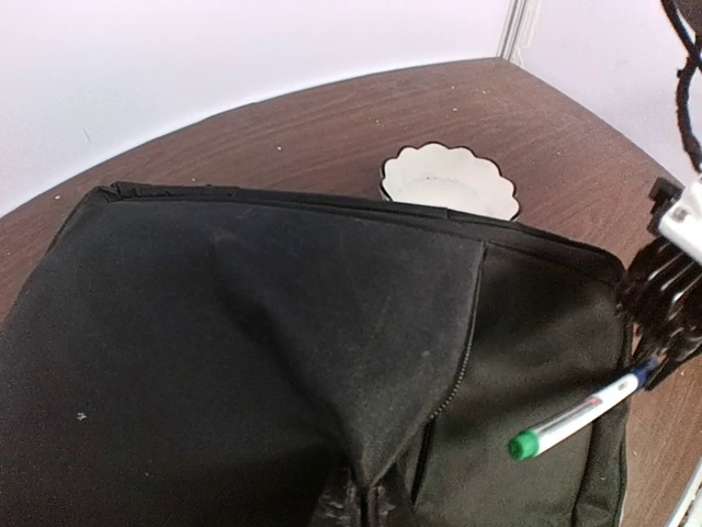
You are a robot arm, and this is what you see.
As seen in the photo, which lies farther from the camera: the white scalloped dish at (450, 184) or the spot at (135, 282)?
the white scalloped dish at (450, 184)
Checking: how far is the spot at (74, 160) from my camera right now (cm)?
40 centimetres
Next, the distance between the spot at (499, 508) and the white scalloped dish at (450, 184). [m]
0.30 metres
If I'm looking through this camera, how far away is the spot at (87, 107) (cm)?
36 centimetres
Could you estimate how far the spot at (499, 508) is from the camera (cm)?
15 centimetres
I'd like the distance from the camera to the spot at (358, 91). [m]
0.53 metres
